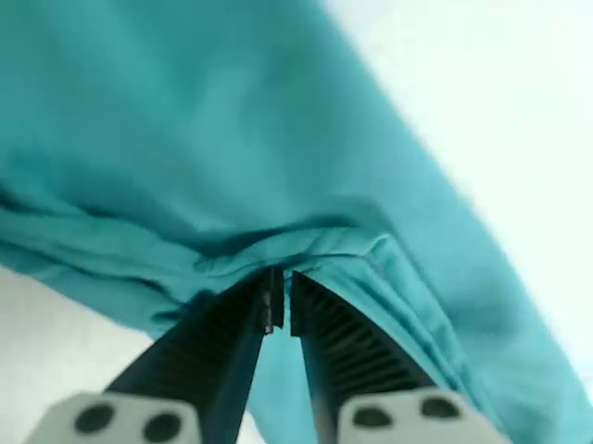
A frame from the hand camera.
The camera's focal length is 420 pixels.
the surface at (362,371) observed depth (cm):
8.8
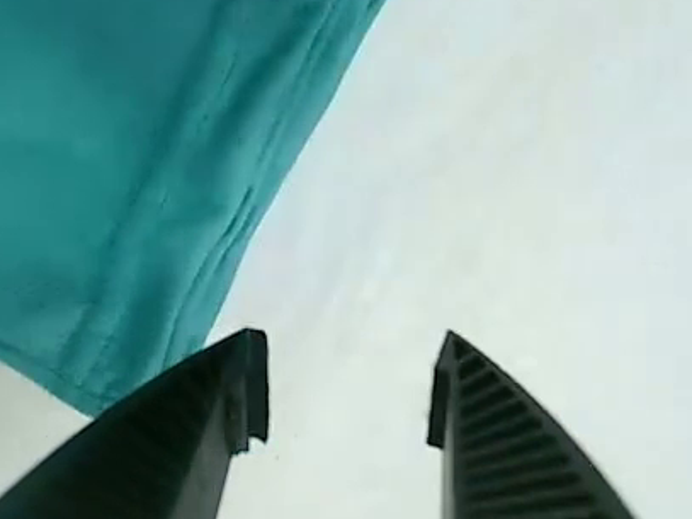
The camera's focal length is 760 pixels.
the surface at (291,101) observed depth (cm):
17.7
